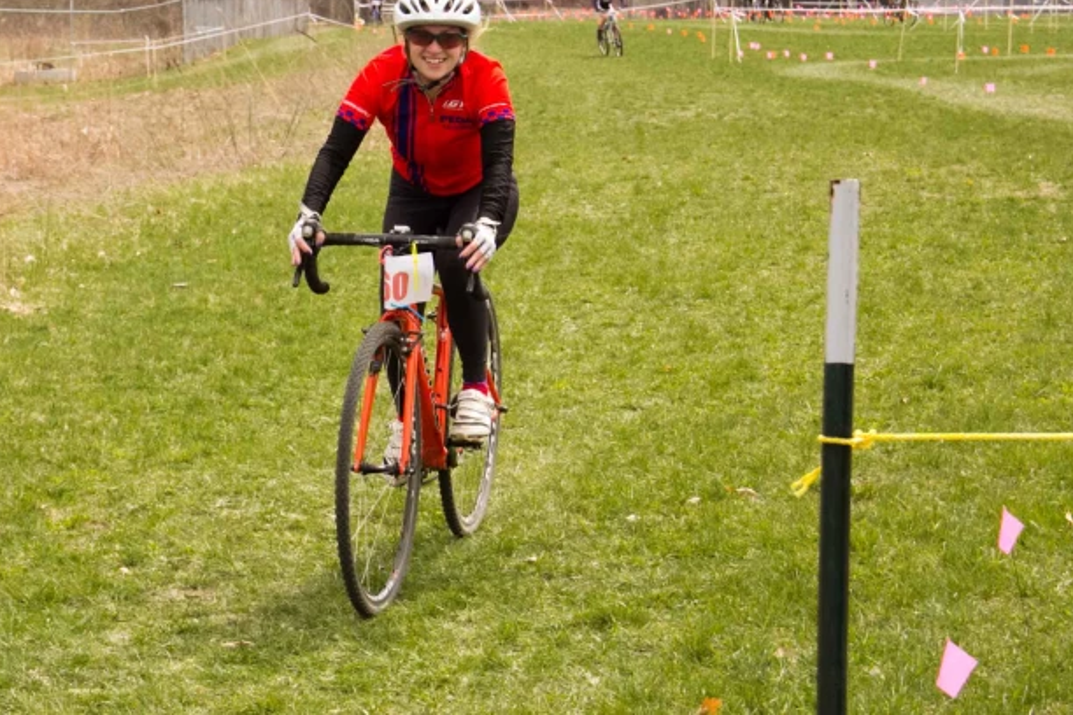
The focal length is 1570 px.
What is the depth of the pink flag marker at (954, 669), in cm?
411.3
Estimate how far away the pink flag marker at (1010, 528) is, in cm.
448.0
